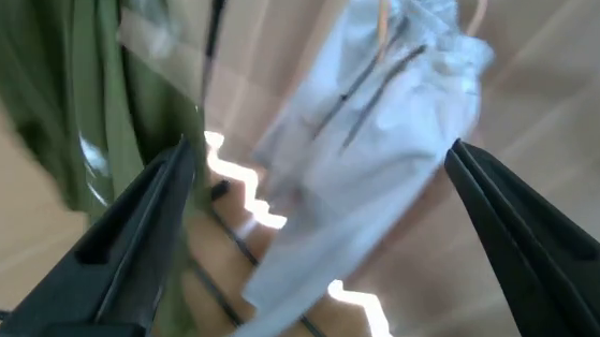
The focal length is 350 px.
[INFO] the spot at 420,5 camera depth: 358 mm
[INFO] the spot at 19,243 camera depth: 1002 mm
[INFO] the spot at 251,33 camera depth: 877 mm
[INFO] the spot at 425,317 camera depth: 1006 mm
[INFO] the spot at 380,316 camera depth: 1133 mm
